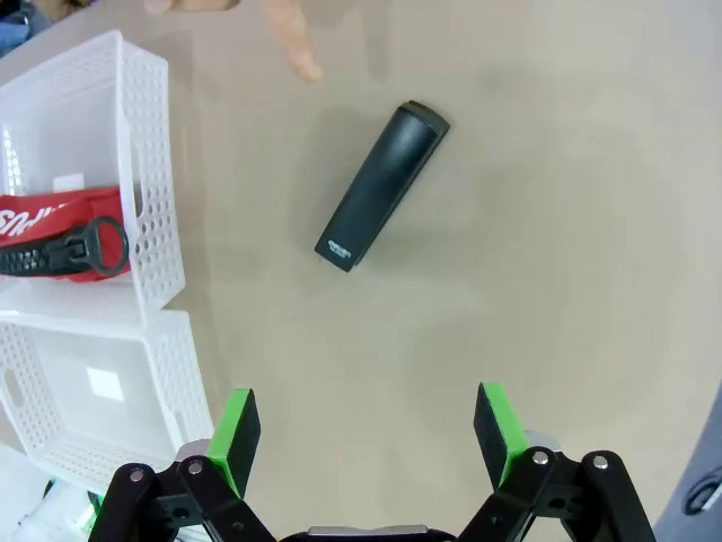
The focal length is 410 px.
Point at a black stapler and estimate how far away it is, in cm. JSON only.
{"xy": [382, 185], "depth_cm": 23.0}
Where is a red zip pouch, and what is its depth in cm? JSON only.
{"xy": [46, 221], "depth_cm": 23.6}
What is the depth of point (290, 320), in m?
0.32
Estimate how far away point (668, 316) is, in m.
0.27
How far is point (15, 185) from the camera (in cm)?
33.0
